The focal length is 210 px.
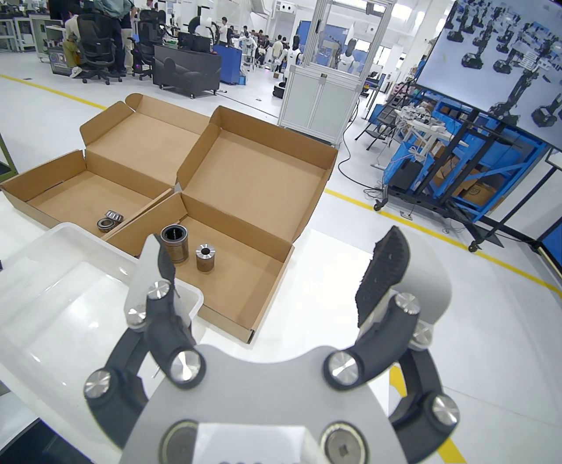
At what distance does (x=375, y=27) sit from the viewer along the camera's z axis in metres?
2.156

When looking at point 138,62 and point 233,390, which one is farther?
point 138,62

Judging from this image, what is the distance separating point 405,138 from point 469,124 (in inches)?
25.28

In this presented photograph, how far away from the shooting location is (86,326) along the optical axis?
0.333 m

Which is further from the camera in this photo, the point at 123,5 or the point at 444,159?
the point at 123,5

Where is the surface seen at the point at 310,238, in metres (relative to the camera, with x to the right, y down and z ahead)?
(0.098, 0.042, 0.593)

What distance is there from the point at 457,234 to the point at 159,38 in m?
4.711

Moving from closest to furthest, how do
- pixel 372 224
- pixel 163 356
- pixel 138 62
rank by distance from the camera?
1. pixel 163 356
2. pixel 372 224
3. pixel 138 62

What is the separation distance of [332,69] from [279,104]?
75.89 inches

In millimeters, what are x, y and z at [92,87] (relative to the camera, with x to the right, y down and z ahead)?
(-2514, -1883, 2692)

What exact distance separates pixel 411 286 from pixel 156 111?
2.686ft

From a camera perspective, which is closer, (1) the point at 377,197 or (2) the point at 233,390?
(2) the point at 233,390

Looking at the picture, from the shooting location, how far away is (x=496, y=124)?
67.11 inches

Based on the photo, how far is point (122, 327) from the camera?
34.7 centimetres

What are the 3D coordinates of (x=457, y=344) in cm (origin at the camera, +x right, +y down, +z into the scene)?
(103.2, 67.8, 109.9)

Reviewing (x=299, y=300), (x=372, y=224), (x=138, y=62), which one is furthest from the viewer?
(x=138, y=62)

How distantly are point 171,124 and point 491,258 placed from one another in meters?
2.681

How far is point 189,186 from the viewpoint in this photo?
20.30 inches

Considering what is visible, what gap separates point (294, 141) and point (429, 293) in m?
0.472

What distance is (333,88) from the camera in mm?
2433

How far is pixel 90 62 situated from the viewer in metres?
2.655

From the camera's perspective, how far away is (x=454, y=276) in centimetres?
151.7

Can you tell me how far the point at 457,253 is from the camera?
5.730 feet
